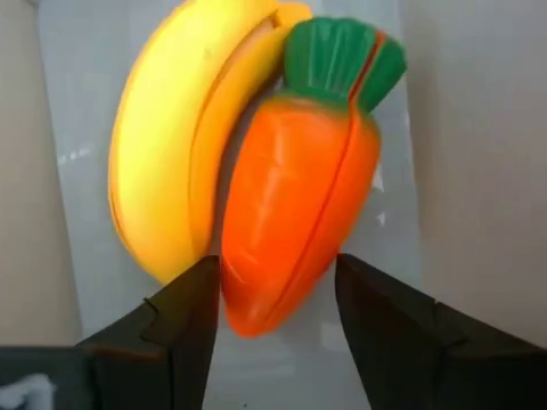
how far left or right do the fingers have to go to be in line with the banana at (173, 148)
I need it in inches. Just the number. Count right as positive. -1.2
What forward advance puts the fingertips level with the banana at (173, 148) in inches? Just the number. 0.4
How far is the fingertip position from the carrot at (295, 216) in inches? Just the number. 0.7
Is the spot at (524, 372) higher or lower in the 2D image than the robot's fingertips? lower
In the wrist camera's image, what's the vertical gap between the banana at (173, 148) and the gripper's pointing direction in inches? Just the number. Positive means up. 1.3
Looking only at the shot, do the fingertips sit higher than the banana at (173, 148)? no
